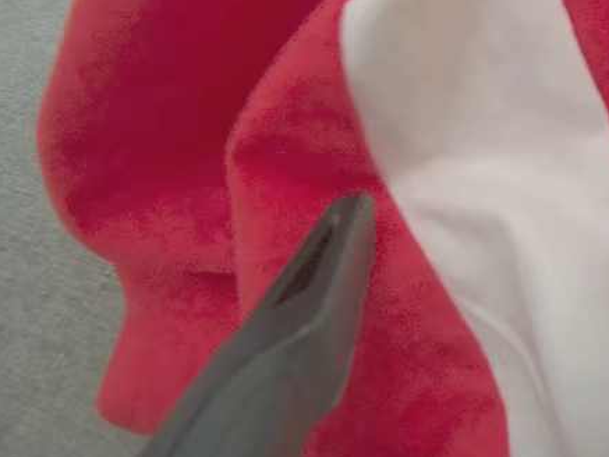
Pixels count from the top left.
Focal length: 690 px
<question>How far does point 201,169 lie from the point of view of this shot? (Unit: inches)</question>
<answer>5 inches</answer>
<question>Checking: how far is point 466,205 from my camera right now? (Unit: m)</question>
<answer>0.10 metres</answer>
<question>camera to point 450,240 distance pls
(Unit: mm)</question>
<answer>106 millimetres</answer>
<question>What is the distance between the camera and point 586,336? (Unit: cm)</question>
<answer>9 centimetres</answer>
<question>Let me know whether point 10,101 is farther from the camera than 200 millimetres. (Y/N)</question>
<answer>Y</answer>
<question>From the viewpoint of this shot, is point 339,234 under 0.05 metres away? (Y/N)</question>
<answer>N</answer>
